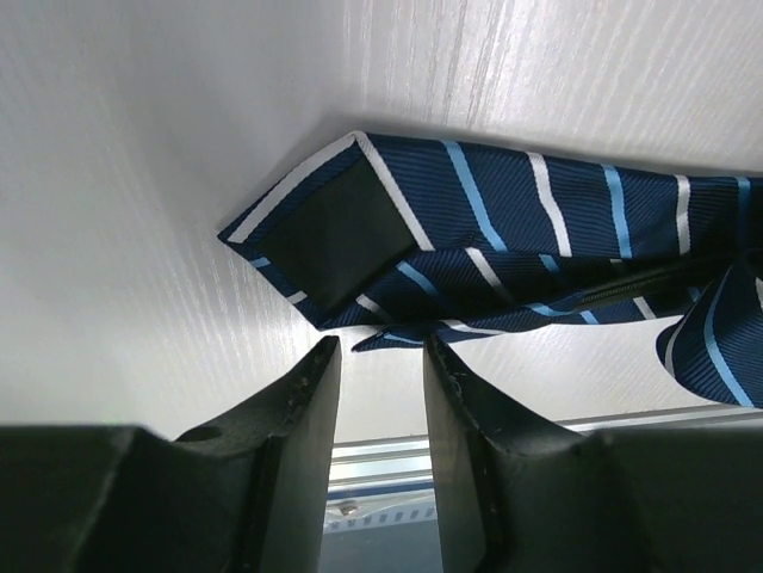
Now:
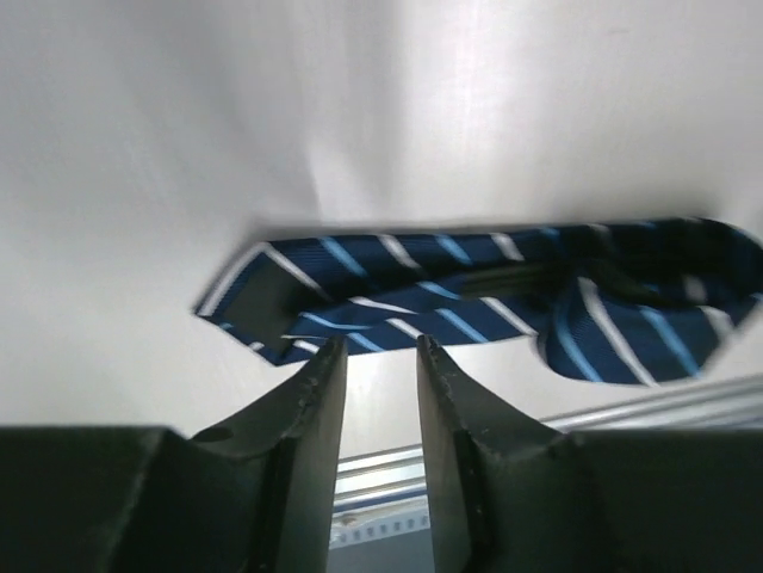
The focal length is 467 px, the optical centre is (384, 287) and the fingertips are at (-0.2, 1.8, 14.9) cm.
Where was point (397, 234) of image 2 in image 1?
[548, 155]
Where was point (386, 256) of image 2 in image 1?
[521, 186]
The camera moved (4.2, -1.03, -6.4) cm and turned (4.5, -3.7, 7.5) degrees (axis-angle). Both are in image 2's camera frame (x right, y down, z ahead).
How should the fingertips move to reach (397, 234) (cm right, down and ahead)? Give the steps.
Same point in image 1: (548, 155)
Lens distortion: small
Corrected for the turn = (548, 155) rotated by (-4.5, 3.7, -7.5) degrees = (562, 169)
Disparity in x = 562 - 397 = 165 px
Pixels from centre = 562 - 384 = 178 px
Depth = (focal length * move right - pixels from centre * move ahead) / disparity = (467 * 4.2 - 178 * (-6.4)) / 165 = (1961.4 - (-1139.2)) / 165 = 3100.6 / 165 = 18.8 cm
Right of the camera = (x - centre x) * depth / focal length = (397 - 384) * 18.8 / 467 = 0.5 cm
Down from the camera = (y - centre y) * depth / focal length = (234 - 287) * 18.8 / 467 = -2.1 cm
From the fingertips = (right, down, depth) - fingertips = (0.5, -2.1, 18.8) - (-0.2, 1.8, 14.9) = (0.7, -3.9, 3.9) cm
Would closing now pinch that exact spot? no
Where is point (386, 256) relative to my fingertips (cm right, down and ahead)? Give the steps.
Same point in image 1: (521, 186)
Lens distortion: small
Corrected for the turn = (521, 186) rotated by (-4.5, 3.7, -7.5) degrees = (540, 203)
Disparity in x = 540 - 386 = 154 px
Pixels from centre = 540 - 384 = 156 px
Depth = (focal length * move right - pixels from centre * move ahead) / disparity = (467 * 4.2 - 156 * (-6.4)) / 154 = (1961.4 - (-998.4)) / 154 = 2959.8 / 154 = 19.2 cm
Right of the camera = (x - centre x) * depth / focal length = (386 - 384) * 19.2 / 467 = 0.1 cm
Down from the camera = (y - centre y) * depth / focal length = (256 - 287) * 19.2 / 467 = -1.3 cm
From the fingertips = (right, down, depth) - fingertips = (0.1, -1.3, 19.2) - (-0.2, 1.8, 14.9) = (0.3, -3.1, 4.3) cm
Would closing now pinch that exact spot? no
